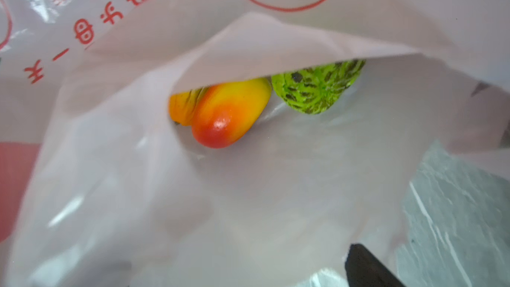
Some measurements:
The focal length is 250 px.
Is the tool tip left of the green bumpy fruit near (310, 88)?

yes

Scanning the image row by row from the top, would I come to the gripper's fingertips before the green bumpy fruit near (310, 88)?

no

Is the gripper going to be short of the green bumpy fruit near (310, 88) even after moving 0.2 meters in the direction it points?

no

